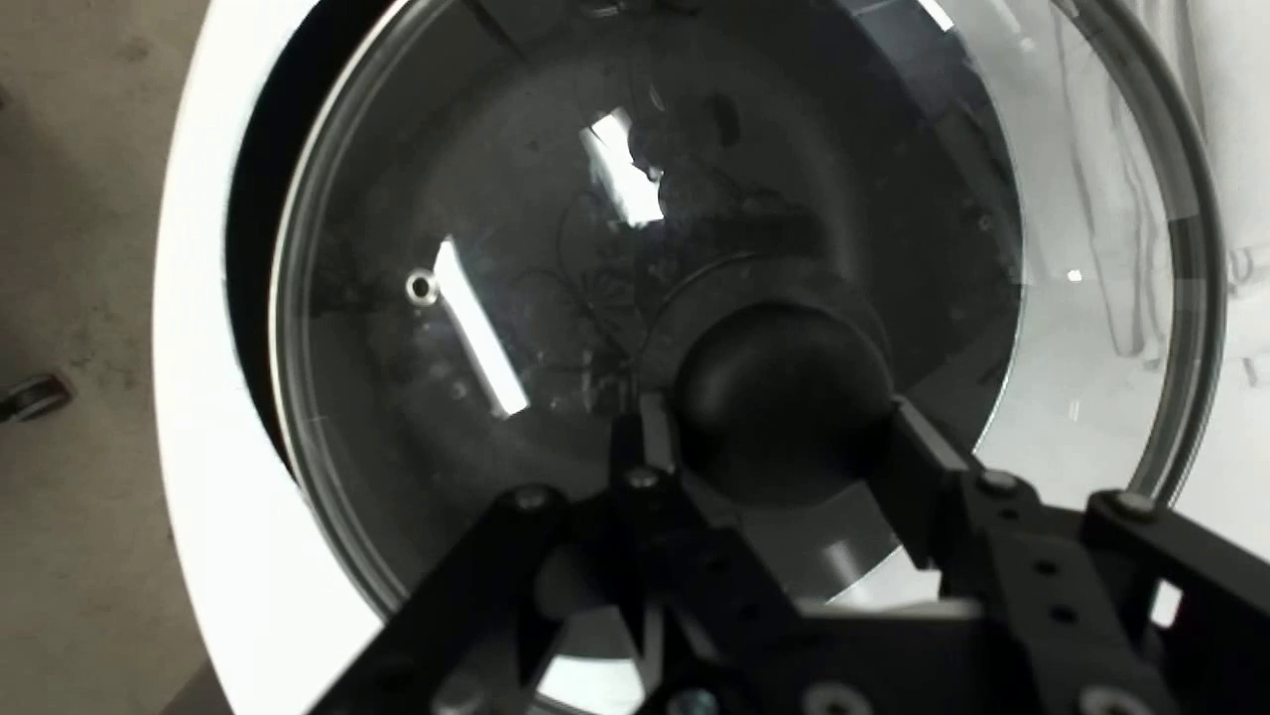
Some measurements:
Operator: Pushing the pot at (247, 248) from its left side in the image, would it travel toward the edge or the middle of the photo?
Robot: the middle
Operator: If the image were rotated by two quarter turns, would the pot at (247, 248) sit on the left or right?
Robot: right
